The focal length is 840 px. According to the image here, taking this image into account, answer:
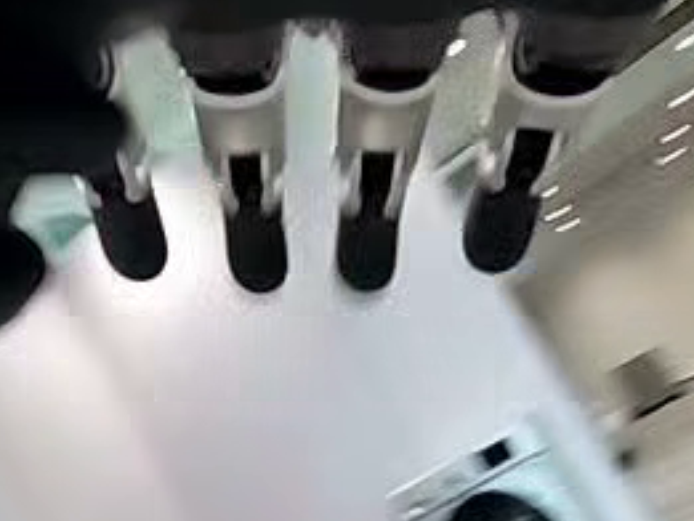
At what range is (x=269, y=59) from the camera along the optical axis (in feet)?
0.444

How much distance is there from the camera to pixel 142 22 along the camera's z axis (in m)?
0.075

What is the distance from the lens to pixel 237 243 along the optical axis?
18.5 centimetres

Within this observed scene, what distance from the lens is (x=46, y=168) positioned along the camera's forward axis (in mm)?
72

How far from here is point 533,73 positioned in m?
0.122

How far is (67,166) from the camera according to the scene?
2.91 inches

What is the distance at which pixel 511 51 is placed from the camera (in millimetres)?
119
